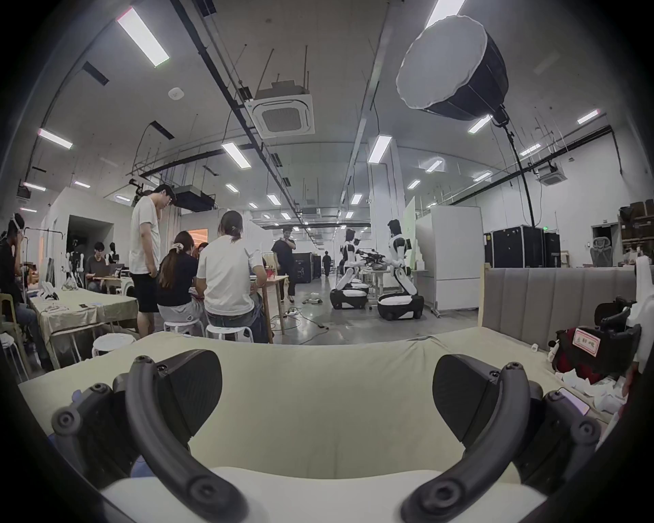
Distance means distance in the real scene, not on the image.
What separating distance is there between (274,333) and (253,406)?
1988mm

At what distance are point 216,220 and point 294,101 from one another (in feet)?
17.87

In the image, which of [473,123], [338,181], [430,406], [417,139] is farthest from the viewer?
[338,181]

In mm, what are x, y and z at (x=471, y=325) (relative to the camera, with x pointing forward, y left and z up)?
(2050, -1938, -844)

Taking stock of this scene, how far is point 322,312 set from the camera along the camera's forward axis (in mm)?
3395

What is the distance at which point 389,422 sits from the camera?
362mm

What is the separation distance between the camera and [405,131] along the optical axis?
4.87 meters

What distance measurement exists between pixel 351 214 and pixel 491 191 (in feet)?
18.77

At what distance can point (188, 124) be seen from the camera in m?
3.56

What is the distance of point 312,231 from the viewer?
26.041ft

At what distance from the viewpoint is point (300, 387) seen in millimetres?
545

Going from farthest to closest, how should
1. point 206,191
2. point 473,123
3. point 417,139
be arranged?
point 206,191 > point 417,139 > point 473,123

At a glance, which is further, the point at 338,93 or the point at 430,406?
the point at 338,93

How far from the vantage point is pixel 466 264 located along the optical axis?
2622 millimetres

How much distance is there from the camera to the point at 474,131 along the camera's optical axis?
395.5 centimetres

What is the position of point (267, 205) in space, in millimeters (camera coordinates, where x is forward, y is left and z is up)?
(7912, 2619, 2462)

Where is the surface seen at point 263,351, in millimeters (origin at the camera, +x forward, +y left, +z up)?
(808, 300, -417)

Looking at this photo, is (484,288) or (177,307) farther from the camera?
(177,307)

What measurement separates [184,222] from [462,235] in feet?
28.11

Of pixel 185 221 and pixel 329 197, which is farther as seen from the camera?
pixel 329 197

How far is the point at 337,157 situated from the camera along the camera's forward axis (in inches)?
247.91

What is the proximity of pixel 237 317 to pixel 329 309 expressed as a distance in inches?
100.42

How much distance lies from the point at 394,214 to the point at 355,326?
421.7 centimetres
